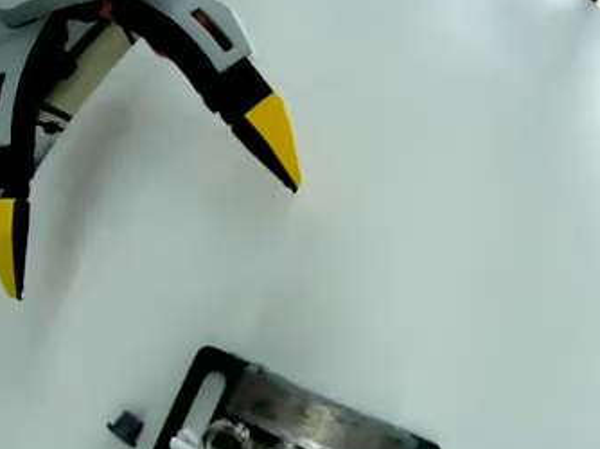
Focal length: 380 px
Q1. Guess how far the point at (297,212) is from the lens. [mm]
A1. Looking through the camera, the point at (297,212) is about 219 mm away.

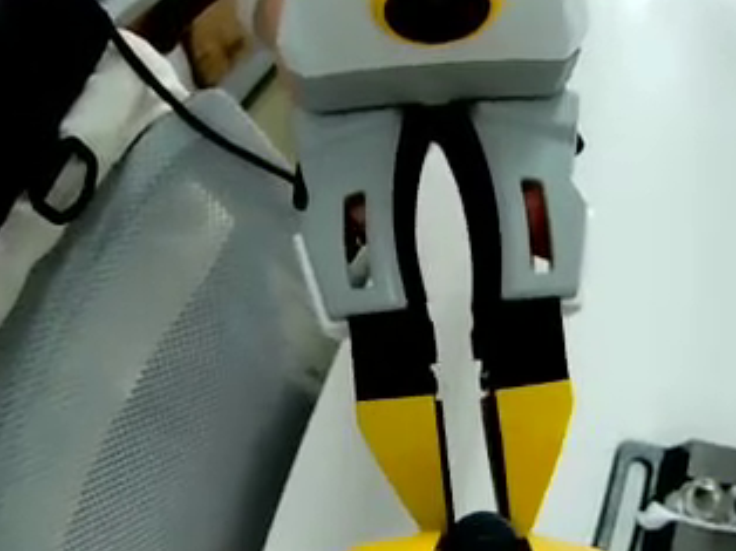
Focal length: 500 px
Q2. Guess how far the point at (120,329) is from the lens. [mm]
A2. Looking through the camera, the point at (120,329) is about 247 mm away.

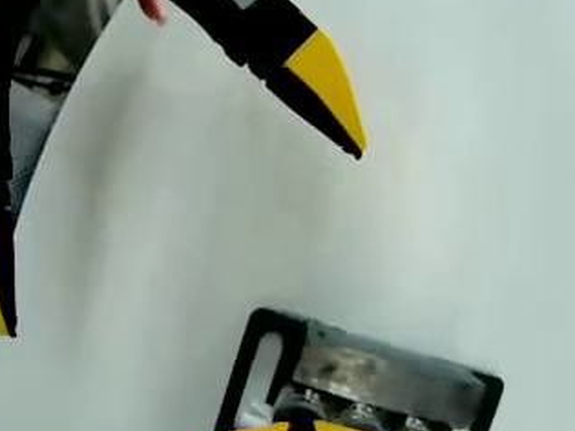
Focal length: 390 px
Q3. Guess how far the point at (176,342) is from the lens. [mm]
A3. Looking through the camera, the point at (176,342) is about 193 mm away.

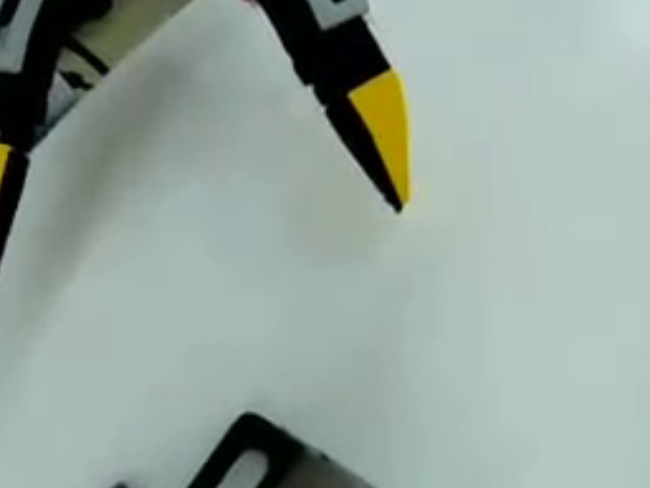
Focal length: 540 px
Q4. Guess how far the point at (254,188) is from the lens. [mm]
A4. Looking through the camera, the point at (254,188) is about 238 mm away.

